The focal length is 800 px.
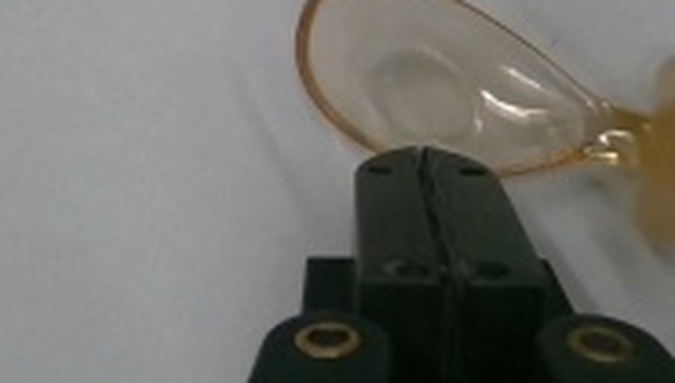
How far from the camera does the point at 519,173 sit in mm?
115

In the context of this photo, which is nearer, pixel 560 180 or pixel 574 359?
pixel 574 359

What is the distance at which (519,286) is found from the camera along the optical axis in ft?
0.238

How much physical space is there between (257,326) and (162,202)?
0.023 meters

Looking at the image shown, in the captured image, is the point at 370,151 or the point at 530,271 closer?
the point at 530,271

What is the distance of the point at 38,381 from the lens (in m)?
0.108

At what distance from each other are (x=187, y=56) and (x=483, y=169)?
0.048 metres

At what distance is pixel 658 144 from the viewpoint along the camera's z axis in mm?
109

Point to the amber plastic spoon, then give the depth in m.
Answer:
(443, 93), 0.118 m

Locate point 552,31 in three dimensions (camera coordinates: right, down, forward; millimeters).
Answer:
(33, -25, 121)

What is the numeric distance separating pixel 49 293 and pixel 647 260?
0.084m

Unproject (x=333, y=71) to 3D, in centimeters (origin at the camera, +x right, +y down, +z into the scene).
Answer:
(-0.1, -1.8, 12.0)

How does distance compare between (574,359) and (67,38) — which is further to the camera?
(67,38)

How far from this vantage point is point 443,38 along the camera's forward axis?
12.0 cm

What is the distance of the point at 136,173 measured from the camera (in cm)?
11.6

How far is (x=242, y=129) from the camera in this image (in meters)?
0.118

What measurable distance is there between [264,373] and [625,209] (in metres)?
0.069

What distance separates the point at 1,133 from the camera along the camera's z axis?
118mm
